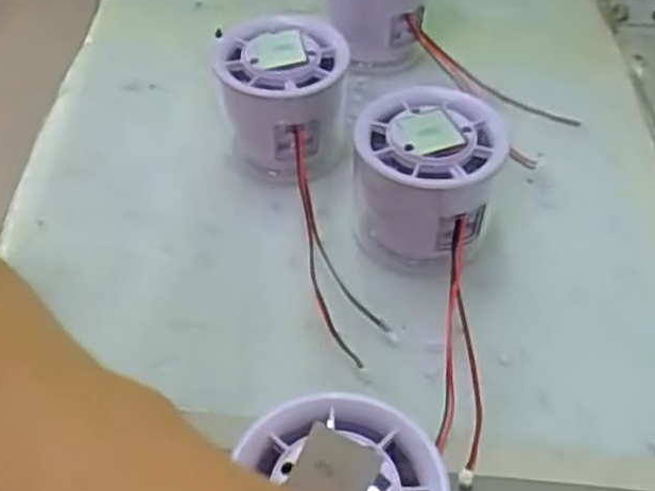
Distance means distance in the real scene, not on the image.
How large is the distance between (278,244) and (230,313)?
3.6 cm

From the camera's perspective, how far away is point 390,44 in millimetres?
416

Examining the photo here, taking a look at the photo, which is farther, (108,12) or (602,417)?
(108,12)

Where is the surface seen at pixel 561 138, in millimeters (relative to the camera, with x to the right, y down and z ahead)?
(110, -51, 390)

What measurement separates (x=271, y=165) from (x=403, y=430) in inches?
6.83

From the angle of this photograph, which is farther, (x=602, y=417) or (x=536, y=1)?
(x=536, y=1)

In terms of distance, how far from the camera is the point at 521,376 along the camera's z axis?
30.1 cm

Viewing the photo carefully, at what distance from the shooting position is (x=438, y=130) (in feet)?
1.01

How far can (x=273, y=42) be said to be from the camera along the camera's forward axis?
34.1cm

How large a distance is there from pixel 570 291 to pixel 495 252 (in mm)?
34

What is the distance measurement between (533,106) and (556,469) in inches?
7.66

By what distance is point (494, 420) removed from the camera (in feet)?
0.95

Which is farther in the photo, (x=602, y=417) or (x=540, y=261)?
(x=540, y=261)

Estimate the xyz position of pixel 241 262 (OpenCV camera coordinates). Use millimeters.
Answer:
(-36, 7, 336)

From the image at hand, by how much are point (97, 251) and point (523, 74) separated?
232mm

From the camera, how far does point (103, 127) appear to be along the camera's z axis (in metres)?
0.40

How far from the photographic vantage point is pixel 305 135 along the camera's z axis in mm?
347

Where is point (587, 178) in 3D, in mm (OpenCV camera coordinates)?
(118, -31, 375)

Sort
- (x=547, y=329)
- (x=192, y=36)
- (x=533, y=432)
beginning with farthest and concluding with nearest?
(x=192, y=36), (x=547, y=329), (x=533, y=432)

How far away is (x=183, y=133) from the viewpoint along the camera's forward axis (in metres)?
0.38

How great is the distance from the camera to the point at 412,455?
0.22 m

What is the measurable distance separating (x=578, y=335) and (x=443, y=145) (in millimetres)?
89

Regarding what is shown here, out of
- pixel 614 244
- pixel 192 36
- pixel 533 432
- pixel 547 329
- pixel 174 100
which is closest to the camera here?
pixel 533 432
